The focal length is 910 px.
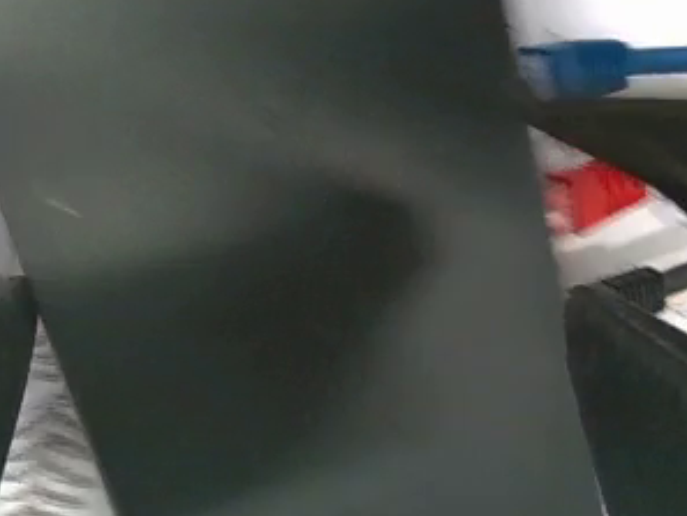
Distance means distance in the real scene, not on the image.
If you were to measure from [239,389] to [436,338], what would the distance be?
41 mm

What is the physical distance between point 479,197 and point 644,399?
6.8cm

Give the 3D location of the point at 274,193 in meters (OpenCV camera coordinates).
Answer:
(-0.012, -0.012, 0.161)

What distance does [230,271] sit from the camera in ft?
0.53

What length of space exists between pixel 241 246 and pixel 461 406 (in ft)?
0.19

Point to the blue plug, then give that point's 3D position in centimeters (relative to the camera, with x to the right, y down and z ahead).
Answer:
(579, 68), at (4.9, -3.9, 18.7)

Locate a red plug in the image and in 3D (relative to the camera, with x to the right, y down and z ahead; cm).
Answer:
[584,190], at (5.5, -1.5, 20.9)

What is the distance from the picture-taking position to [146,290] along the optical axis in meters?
0.16

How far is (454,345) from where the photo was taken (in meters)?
0.18

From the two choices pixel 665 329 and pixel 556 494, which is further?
pixel 556 494

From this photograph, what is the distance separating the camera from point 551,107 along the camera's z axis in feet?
0.48

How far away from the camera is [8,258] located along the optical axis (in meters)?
0.17

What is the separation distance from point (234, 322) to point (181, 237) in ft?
0.06

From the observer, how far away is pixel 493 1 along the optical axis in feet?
0.56

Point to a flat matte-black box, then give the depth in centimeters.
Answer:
(255, 306), 16.4 centimeters

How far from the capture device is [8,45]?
14.1 cm

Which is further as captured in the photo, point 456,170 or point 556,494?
point 556,494

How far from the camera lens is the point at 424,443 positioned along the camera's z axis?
18.6cm

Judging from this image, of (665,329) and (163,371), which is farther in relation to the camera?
(163,371)

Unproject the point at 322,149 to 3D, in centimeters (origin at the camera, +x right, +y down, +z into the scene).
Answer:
(-0.4, -2.0, 16.3)
